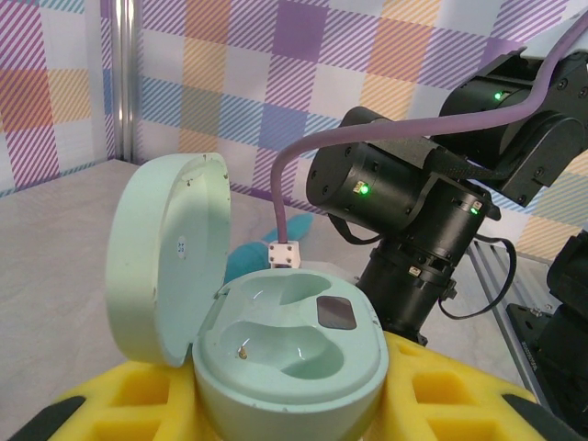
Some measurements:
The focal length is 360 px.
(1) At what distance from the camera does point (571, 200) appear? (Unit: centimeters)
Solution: Approximately 62.3 cm
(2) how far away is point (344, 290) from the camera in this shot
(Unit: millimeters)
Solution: Approximately 94 mm
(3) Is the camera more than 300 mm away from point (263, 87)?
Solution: Yes
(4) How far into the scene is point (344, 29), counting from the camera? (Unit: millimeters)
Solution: Approximately 615 mm
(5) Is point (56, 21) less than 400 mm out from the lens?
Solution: No
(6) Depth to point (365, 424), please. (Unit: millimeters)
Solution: Approximately 64 mm
